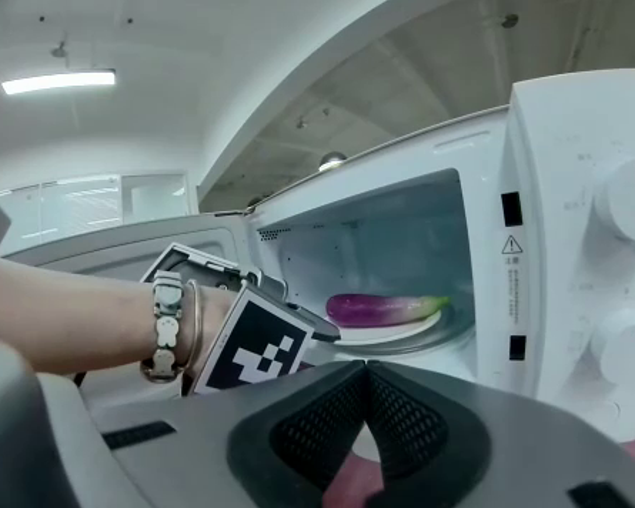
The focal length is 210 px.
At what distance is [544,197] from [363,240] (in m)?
0.437

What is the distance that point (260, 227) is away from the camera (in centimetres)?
32.8

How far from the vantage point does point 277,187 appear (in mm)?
5061

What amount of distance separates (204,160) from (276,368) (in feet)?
11.506

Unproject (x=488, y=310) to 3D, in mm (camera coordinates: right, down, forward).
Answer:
(123, 42, 123)

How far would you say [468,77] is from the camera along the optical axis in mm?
2145

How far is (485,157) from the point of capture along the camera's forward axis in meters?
0.110

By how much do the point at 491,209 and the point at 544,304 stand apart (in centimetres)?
7.2

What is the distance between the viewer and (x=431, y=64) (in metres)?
2.098

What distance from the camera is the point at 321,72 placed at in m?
1.291

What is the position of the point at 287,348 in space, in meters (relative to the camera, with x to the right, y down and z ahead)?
(-0.019, 0.055, 0.123)

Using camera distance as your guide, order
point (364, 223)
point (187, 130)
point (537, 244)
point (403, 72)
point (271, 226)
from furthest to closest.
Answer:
point (187, 130) > point (403, 72) > point (364, 223) > point (271, 226) > point (537, 244)

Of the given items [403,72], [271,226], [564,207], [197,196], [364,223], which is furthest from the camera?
[197,196]

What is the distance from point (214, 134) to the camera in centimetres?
254.4

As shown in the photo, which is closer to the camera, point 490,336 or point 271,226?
point 490,336

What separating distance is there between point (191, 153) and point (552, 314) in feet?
12.923

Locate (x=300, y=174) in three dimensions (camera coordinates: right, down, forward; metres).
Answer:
(-0.414, -1.740, 4.704)

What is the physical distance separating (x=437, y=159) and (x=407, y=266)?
345 mm

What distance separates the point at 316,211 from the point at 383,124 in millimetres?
4359

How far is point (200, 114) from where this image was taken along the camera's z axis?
292.5 cm

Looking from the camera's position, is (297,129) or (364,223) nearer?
(364,223)

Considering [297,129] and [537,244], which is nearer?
[537,244]

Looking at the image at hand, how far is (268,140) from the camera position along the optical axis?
3.816 m
